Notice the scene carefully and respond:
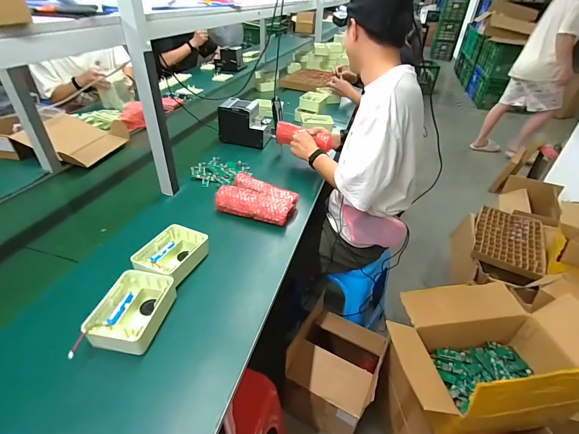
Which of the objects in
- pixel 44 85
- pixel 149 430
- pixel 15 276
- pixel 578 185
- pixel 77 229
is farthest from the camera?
pixel 578 185

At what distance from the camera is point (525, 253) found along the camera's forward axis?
144.2 cm

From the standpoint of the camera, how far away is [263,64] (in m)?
2.467

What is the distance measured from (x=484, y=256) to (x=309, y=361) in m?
0.978

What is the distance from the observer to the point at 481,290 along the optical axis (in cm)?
92.6

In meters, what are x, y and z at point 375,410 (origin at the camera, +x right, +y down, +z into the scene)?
(0.316, 0.712, 1.142)

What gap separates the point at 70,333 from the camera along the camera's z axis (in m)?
0.607

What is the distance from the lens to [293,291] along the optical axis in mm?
1298

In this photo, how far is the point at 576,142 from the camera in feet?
6.512

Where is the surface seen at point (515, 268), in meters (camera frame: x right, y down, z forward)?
(0.989, 0.224, 1.360)

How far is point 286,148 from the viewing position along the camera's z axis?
4.022ft

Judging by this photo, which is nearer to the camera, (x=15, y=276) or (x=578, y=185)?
(x=15, y=276)

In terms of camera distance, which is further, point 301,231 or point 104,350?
point 301,231

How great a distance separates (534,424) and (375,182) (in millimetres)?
727

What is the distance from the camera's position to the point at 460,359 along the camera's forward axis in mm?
891

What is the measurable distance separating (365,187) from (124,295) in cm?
62.8

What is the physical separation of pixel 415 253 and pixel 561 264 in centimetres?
66.6

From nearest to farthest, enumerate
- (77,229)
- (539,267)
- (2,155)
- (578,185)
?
1. (77,229)
2. (2,155)
3. (539,267)
4. (578,185)

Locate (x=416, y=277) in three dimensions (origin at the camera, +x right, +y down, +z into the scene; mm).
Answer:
(740, 352, 1805)

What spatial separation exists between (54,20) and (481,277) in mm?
1657

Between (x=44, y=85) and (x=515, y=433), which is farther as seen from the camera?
(x=44, y=85)

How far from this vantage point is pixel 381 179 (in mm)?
838

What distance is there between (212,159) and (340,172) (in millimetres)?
493
